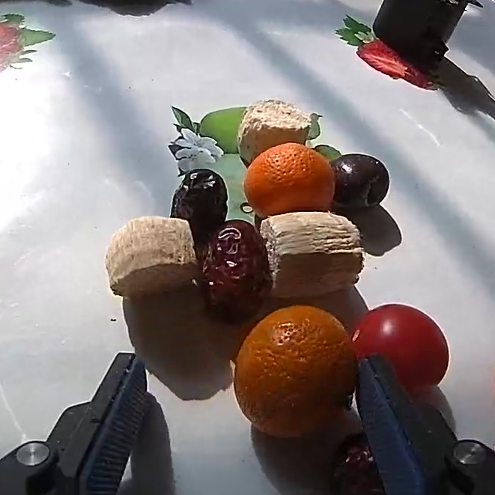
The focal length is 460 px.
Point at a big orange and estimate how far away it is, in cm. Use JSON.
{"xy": [296, 371], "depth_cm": 10.4}
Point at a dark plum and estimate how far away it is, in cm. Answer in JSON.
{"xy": [359, 180], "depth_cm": 17.4}
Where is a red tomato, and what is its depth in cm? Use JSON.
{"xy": [404, 344], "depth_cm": 12.5}
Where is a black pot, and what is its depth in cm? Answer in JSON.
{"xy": [419, 19], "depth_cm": 28.1}
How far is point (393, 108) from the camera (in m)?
0.25
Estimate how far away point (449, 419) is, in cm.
13.9
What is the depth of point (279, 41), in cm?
26.7
